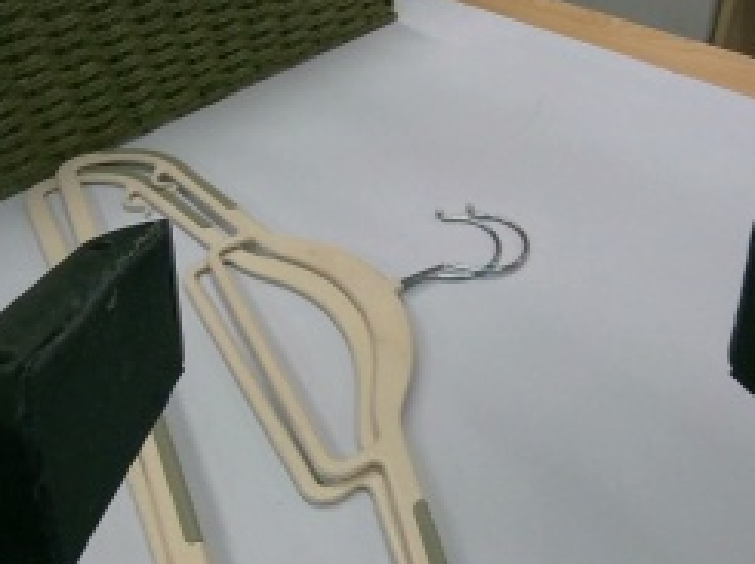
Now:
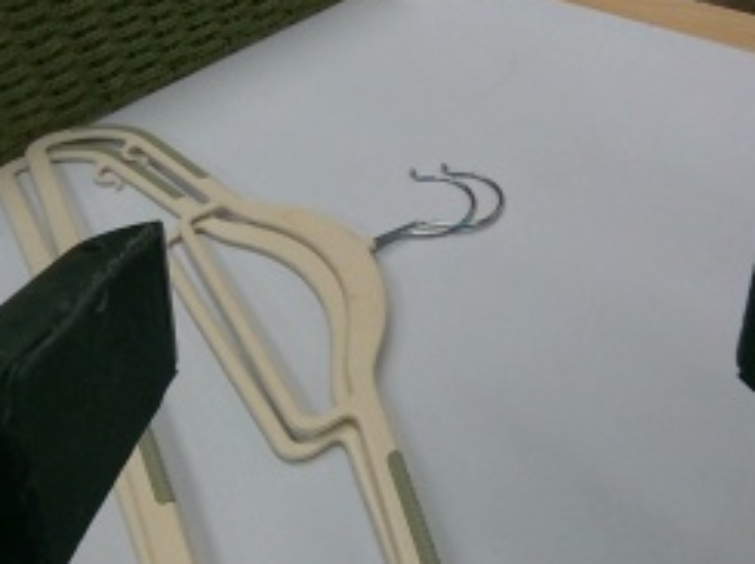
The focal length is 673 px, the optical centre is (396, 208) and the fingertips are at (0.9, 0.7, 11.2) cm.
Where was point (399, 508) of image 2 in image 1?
[424, 558]
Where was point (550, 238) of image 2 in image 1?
[573, 287]
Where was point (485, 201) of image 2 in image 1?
[510, 247]
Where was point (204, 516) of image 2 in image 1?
[231, 556]
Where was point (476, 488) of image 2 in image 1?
[500, 541]
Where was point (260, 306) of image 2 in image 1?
[288, 344]
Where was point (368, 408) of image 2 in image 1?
[394, 455]
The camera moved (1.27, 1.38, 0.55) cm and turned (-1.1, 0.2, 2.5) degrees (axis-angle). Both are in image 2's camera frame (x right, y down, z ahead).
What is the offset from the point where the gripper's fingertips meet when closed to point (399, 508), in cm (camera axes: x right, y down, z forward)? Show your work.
In image 1: (424, 558)
Lens distortion: small
Without the rotation = (424, 558) rotated by (1.1, -0.2, -2.5) degrees = (436, 540)
Shift in x = 436 - 399 = 37 px
Pixels from centre = 436 - 396 = 40 px
Depth = (focal length × move right - pixels from centre × move ahead) / shift = (673 × 1.27 - 40 × 0.55) / 37 = (854.71 - 22) / 37 = 832.71 / 37 = 22.5 cm
Right of the camera = (x - centre x) × depth / focal length = (399 - 396) × 22.5 / 673 = 0.1 cm
Down from the camera = (y - centre y) × depth / focal length = (508 - 208) × 22.5 / 673 = 10.0 cm
Offset = (right, down, depth) - fingertips = (0.1, 10.0, 22.5) - (0.9, 0.7, 11.2) = (-0.8, 9.3, 11.3) cm
Between the fingers? no
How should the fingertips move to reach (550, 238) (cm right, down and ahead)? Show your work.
In image 1: (573, 287)
Lens distortion: small
Without the rotation = (573, 287) rotated by (1.1, -0.2, -2.5) degrees = (573, 266)
Shift in y = 266 - 238 = 28 px
Pixels from centre = 266 - 208 = 58 px
Depth = (focal length × move down - pixels from centre × move ahead) / shift = (673 × 1.38 - 58 × 0.55) / 28 = (928.74 - 31.9) / 28 = 896.84 / 28 = 32.0 cm
Right of the camera = (x - centre x) × depth / focal length = (550 - 396) × 32.0 / 673 = 7.3 cm
Down from the camera = (y - centre y) × depth / focal length = (238 - 208) × 32.0 / 673 = 1.4 cm
Offset = (right, down, depth) - fingertips = (7.3, 1.4, 32.0) - (0.9, 0.7, 11.2) = (6.4, 0.7, 20.8) cm
Between the fingers? no
